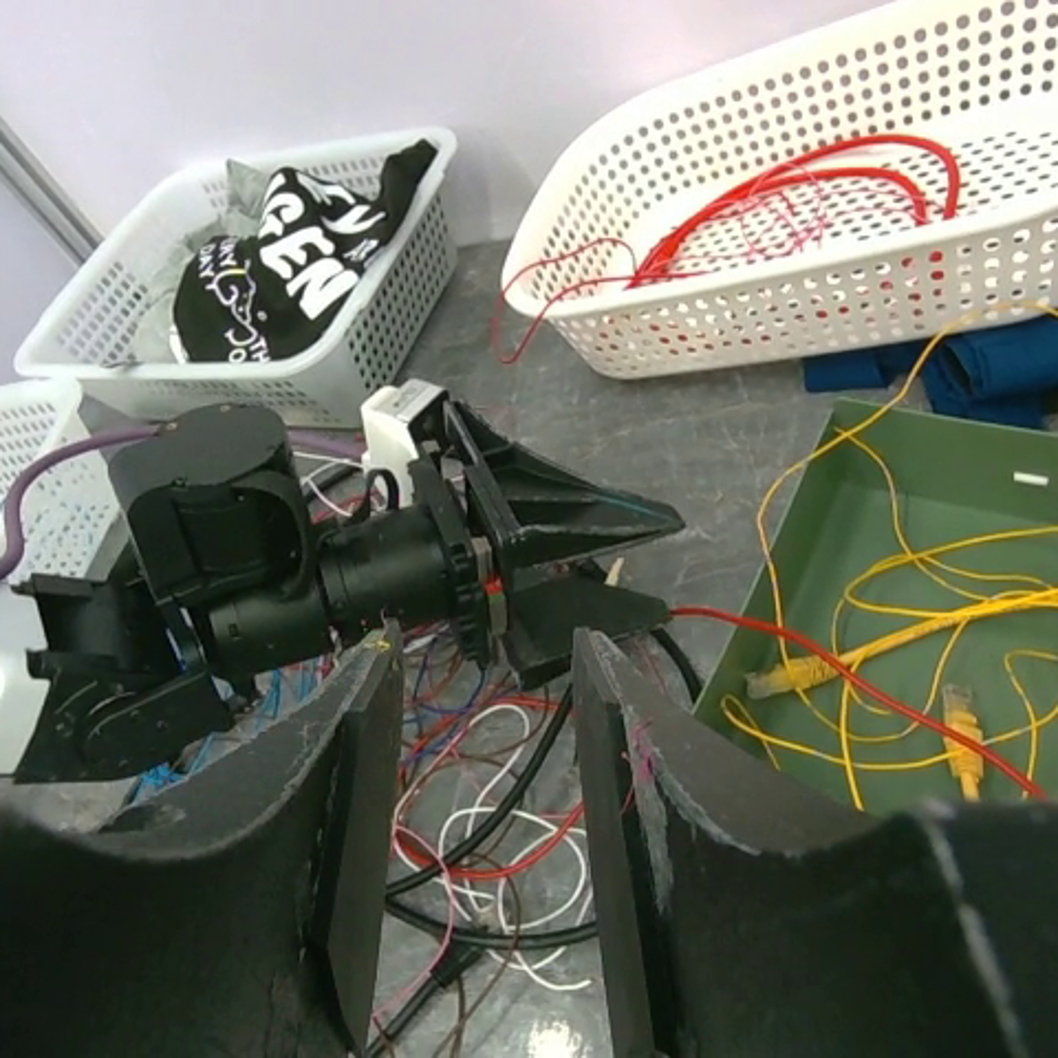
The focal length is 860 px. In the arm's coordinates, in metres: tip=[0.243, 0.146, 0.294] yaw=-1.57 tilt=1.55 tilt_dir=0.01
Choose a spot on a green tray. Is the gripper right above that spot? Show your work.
Green tray: at (970, 479)
Going straight down, the gripper lands at: (745, 978)
Gap right in the image: about 0.151 m
Gap up in the image: about 0.203 m
Image right, in the arm's axes = (cos(yaw), sin(yaw)) = (cos(-1.57), sin(-1.57)) = (0.001, -1.000)
Image up, in the arm's axes = (-sin(yaw), cos(yaw)) = (1.000, 0.001)
Move = gap right * image right + gap up * image up = 0.151 * (0.001, -1.000) + 0.203 * (1.000, 0.001) = (0.203, -0.151) m
New position = tip + move = (0.243, 0.146) + (0.203, -0.151) = (0.446, -0.005) m
Distance to move = sqrt(0.203^2 + (-0.151)^2) = 0.253 m
Lined up (within 0.02 m)? 0.253 >= 0.02, so no
